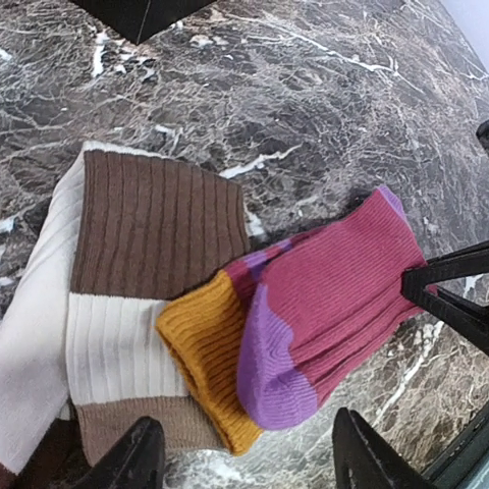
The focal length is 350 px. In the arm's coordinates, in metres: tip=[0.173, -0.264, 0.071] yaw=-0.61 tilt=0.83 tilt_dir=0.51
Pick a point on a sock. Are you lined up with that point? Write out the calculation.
Sock: at (327, 303)
Going straight down, the gripper lands at: (198, 407)
Error right in the image ≈ 0.066 m
Error up in the image ≈ 0.045 m
Image right, in the arm's axes = (cos(yaw), sin(yaw)) = (cos(-0.61), sin(-0.61)) = (0.820, -0.573)
Image up, in the arm's axes = (-sin(yaw), cos(yaw)) = (0.573, 0.820)
Move = error right * image right + error up * image up = 0.066 * (0.820, -0.573) + 0.045 * (0.573, 0.820) = (0.080, -0.001) m
Target = tip + move = (0.173, -0.264) + (0.080, -0.001) = (0.253, -0.265) m
Distance to move = sqrt(0.080^2 + (-0.001)^2) = 0.080 m
Lined up (within 0.02 m)? 0.080 >= 0.02, so no
